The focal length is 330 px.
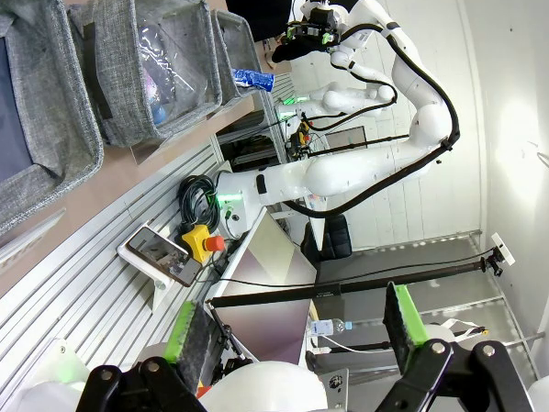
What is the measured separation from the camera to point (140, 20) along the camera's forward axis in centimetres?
46.0

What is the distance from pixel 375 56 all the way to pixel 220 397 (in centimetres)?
344.8

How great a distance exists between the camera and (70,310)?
0.439 m

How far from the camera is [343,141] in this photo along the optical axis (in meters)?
2.808

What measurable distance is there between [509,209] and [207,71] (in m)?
3.272

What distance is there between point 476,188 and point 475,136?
0.678 meters

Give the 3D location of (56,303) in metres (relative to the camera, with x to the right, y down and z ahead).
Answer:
(-0.335, 0.147, 0.417)

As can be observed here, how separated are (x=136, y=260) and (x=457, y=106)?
3569 millimetres

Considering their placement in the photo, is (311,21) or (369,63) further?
(369,63)

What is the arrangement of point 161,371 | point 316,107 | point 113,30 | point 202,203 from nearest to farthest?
point 161,371 → point 113,30 → point 202,203 → point 316,107

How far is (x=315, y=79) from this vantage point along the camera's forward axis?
10.796ft

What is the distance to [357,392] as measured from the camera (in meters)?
2.709

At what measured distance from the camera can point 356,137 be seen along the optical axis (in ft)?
9.114

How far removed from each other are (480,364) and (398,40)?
37.18 inches

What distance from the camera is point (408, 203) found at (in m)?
3.812

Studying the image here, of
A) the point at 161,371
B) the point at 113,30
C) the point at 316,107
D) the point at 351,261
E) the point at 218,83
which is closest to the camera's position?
the point at 161,371

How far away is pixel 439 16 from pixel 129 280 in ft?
11.539

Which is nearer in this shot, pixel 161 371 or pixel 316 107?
pixel 161 371

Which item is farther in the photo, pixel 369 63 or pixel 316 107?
pixel 369 63

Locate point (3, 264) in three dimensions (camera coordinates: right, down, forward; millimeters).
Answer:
(-231, 48, 211)

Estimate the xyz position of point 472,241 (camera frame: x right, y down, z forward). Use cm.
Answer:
(260.2, 46.0, 381.7)

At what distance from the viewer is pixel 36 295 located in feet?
1.258

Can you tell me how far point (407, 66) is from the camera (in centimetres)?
82.0
